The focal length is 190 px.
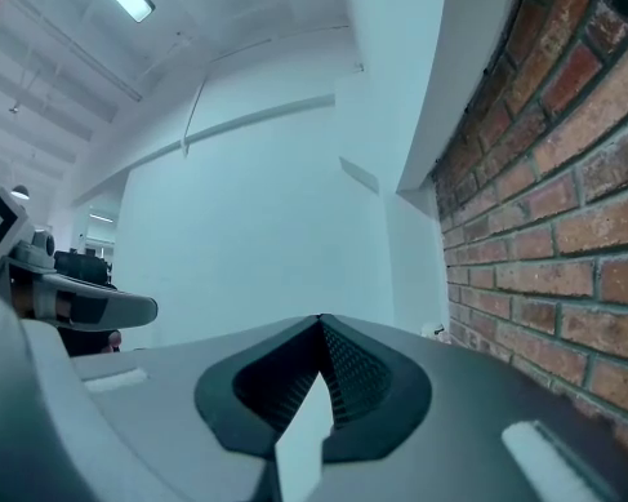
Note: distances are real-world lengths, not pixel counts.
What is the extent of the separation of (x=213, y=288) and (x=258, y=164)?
770 mm

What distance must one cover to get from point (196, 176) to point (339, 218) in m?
1.05

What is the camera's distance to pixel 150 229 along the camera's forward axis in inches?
50.09

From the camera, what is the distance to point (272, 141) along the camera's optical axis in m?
1.05

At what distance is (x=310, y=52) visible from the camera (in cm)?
103.0

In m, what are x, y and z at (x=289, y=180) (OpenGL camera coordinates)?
(-0.135, 0.380, -0.998)

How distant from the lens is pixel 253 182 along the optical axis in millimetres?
1057

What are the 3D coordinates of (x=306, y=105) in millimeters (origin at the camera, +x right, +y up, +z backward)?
(-56, 894, -999)

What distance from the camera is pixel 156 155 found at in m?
1.35

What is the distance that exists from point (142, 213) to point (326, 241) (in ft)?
5.17

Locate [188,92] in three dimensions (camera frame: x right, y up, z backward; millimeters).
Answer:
(-1254, 1484, -1329)

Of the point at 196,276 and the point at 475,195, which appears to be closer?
the point at 475,195

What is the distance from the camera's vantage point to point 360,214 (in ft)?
2.90

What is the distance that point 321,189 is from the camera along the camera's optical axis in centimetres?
94.7

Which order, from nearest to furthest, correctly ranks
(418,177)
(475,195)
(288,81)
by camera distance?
(475,195) < (418,177) < (288,81)

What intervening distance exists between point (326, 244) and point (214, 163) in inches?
37.45

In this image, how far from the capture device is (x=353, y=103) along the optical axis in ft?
2.61

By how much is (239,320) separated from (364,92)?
1.38m

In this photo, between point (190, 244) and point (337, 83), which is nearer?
point (337, 83)

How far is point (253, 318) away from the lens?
3.213 ft

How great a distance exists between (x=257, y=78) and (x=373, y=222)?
4.600ft

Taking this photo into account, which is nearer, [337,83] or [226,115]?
[337,83]

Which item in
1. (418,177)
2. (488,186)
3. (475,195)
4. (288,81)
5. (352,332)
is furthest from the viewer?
(288,81)
